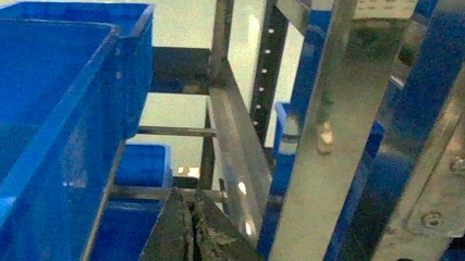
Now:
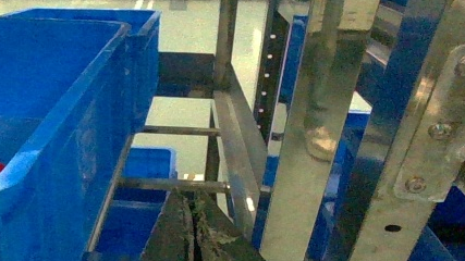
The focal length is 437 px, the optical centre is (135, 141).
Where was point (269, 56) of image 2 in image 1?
[267, 51]
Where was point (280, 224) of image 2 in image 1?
out of view
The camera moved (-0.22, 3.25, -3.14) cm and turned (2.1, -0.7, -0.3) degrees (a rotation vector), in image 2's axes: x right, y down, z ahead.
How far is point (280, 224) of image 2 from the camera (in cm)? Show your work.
Same point in image 1: out of view, so can't triangulate
Estimated depth ~ 33.1 cm
